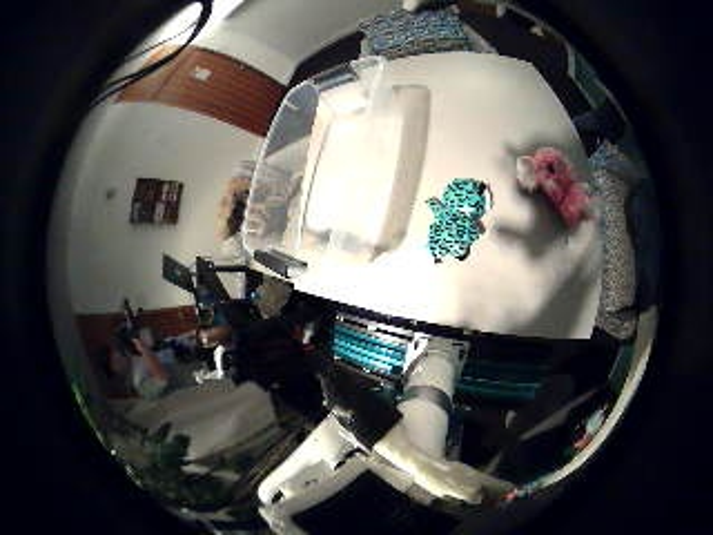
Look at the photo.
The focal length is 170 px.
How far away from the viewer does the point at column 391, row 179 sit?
356 millimetres.

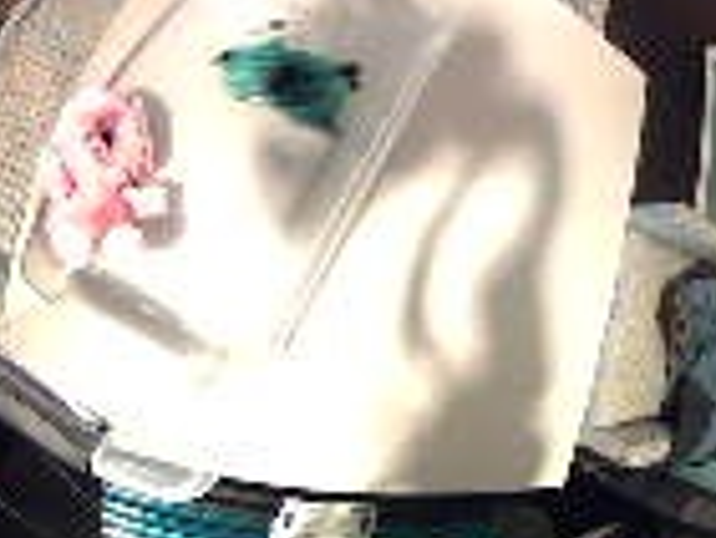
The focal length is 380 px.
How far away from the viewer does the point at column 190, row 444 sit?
283 millimetres.

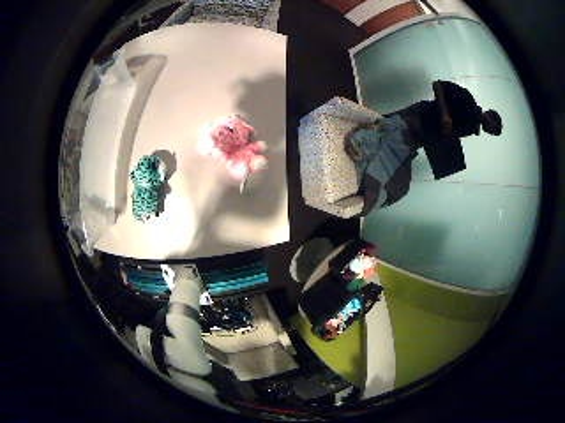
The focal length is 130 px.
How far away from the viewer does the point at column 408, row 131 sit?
849 millimetres.

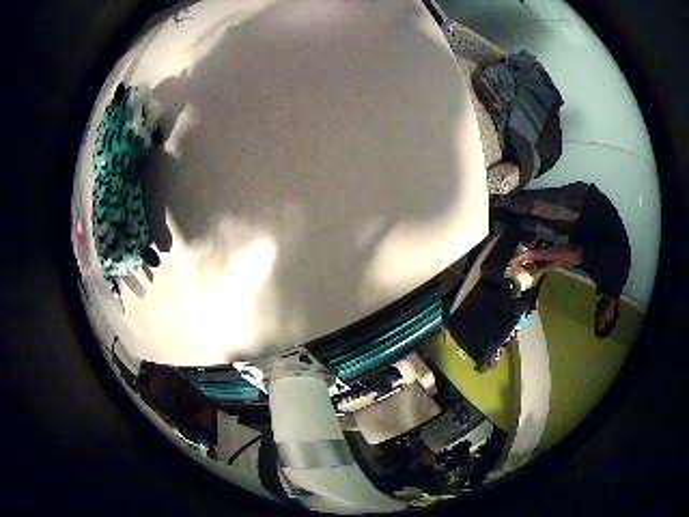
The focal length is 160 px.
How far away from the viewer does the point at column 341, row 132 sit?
115 millimetres.

